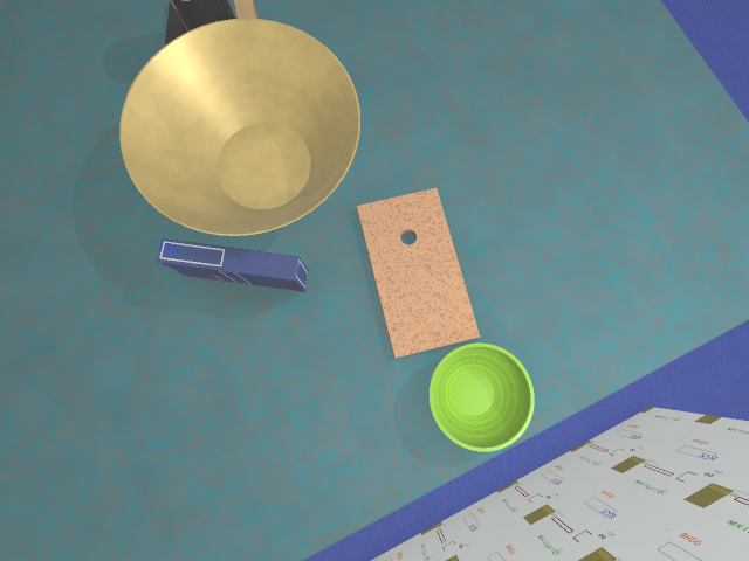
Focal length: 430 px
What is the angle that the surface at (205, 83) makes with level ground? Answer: approx. 57 degrees
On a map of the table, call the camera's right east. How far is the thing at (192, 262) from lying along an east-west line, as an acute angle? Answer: approx. 8 degrees
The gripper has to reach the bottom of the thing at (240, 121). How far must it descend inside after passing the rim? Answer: approx. 10.4 centimetres
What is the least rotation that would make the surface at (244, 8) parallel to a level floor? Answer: approx. 0 degrees
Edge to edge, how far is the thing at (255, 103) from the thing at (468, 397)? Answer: approx. 21.7 centimetres
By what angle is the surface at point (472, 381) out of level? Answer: approx. 0 degrees
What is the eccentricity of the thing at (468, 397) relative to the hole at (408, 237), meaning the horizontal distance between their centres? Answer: approx. 20.7 centimetres
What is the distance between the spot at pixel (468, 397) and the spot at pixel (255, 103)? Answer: approx. 46.1 centimetres
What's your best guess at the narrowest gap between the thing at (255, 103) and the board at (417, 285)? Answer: approx. 5.7 centimetres
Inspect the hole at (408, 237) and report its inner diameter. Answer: approx. 2.0 centimetres
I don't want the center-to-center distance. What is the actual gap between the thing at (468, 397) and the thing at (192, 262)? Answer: approx. 18.1 centimetres
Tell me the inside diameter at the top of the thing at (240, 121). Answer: approx. 25.5 centimetres
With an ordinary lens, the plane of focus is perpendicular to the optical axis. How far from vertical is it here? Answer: approx. 79 degrees
